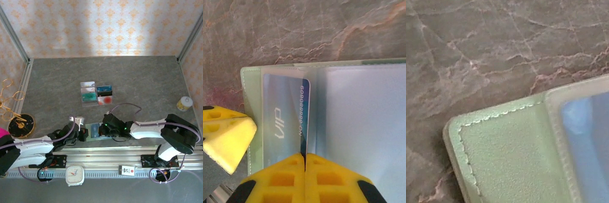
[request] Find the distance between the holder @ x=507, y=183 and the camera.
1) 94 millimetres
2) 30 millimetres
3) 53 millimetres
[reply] 1
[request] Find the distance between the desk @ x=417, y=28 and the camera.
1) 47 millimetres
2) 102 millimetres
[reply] 2
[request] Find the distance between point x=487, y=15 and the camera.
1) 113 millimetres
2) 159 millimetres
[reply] 1
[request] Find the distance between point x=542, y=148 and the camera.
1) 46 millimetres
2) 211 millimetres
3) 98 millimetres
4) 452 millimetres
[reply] 3
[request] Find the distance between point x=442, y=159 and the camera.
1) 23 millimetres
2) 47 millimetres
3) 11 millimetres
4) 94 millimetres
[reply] 4
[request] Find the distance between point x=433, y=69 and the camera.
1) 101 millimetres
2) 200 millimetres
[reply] 1
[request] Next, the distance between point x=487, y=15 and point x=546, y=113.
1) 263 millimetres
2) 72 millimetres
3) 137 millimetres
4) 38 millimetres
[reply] 4
